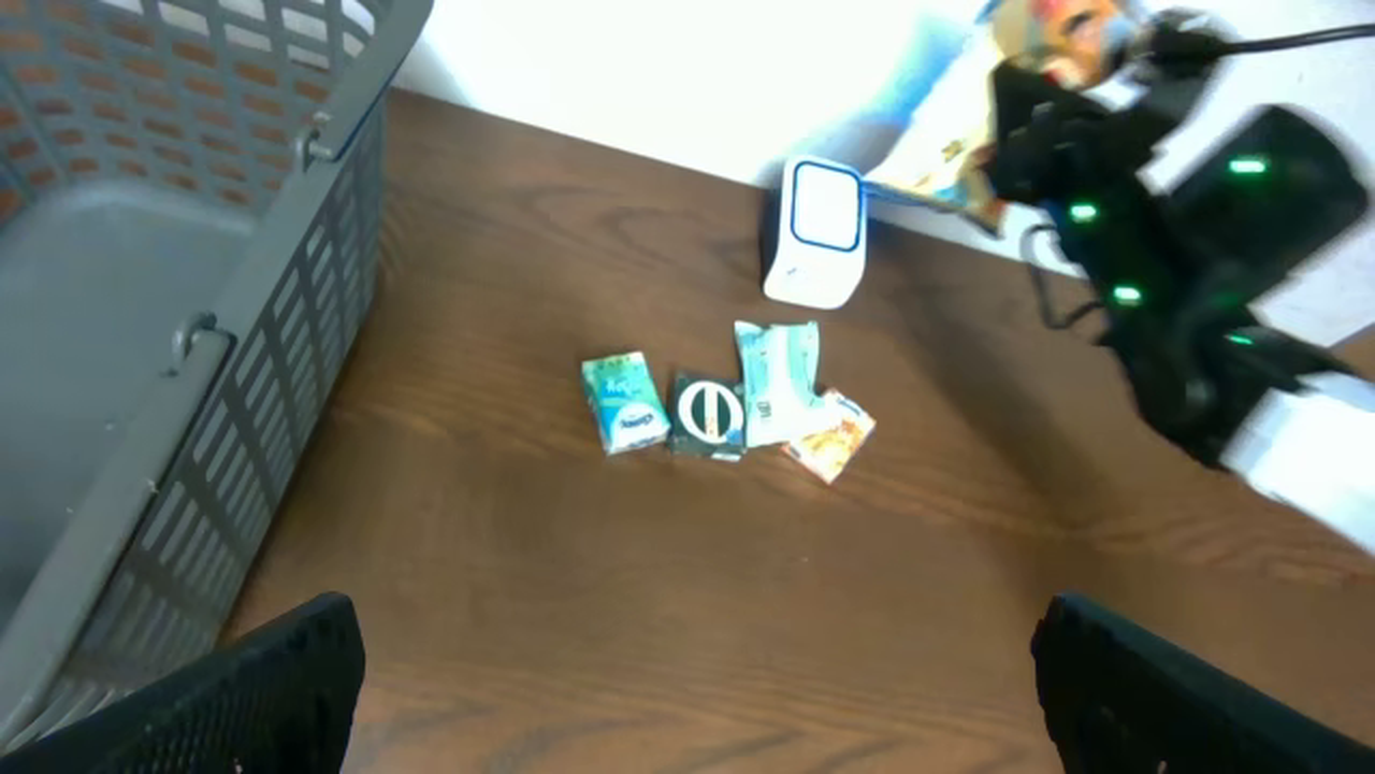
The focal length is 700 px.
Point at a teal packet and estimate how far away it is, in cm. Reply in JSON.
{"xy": [617, 383], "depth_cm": 55.7}
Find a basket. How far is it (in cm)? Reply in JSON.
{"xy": [194, 117], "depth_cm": 47.1}
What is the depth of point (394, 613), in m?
0.46
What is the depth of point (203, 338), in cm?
22.8
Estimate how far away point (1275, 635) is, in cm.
67.2
